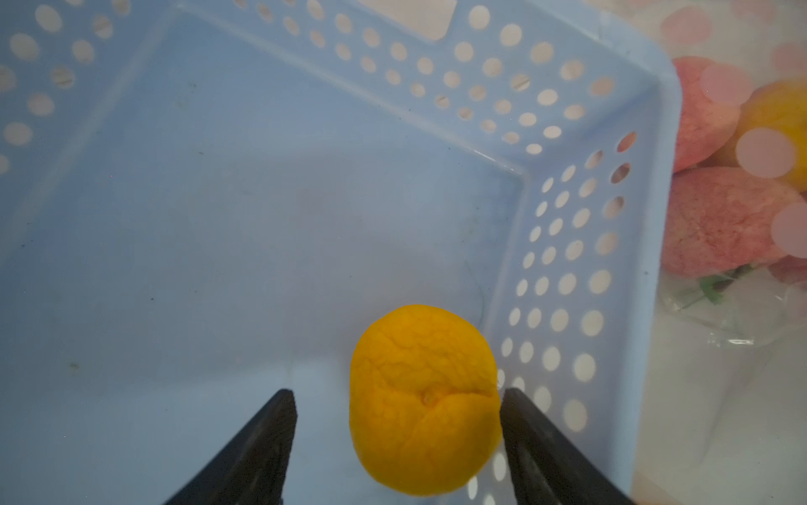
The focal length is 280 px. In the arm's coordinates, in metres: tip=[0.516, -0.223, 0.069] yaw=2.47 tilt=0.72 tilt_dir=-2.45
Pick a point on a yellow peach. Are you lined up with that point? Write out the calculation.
Yellow peach: pixel (423, 402)
Spot straight below the gripper: (399, 404)
Error right in the picture ≈ 0.008 m
Error up in the picture ≈ 0.001 m
Picture right, in the arm's axes = (cos(yaw), sin(yaw)) = (cos(2.47), sin(2.47)) = (-0.783, 0.622)
Picture up, in the arm's axes = (-sin(yaw), cos(yaw)) = (-0.622, -0.783)
Move = error right * picture right + error up * picture up = 0.008 * (-0.783, 0.622) + 0.001 * (-0.622, -0.783) = (-0.007, 0.004) m
Target = tip + move = (0.516, -0.223) + (-0.007, 0.004) = (0.509, -0.219) m
Length of the move = sqrt((-0.007)^2 + 0.004^2) = 0.008 m
Lined up (within 0.02 m)? 0.008 < 0.02, so yes
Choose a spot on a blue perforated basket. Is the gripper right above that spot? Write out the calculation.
Blue perforated basket: pixel (663, 175)
Spot straight below the gripper: (399, 404)
Error right in the picture ≈ 0.094 m
Error up in the picture ≈ 0.075 m
Picture right, in the arm's axes = (cos(yaw), sin(yaw)) = (cos(2.47), sin(2.47)) = (-0.783, 0.622)
Picture up, in the arm's axes = (-sin(yaw), cos(yaw)) = (-0.622, -0.783)
Move = error right * picture right + error up * picture up = 0.094 * (-0.783, 0.622) + 0.075 * (-0.622, -0.783) = (-0.120, 0.000) m
Target = tip + move = (0.516, -0.223) + (-0.120, 0.000) = (0.396, -0.223) m
Length of the move = sqrt((-0.120)^2 + 0.000^2) = 0.120 m
Lined up (within 0.02 m)? 0.120 >= 0.02, so no
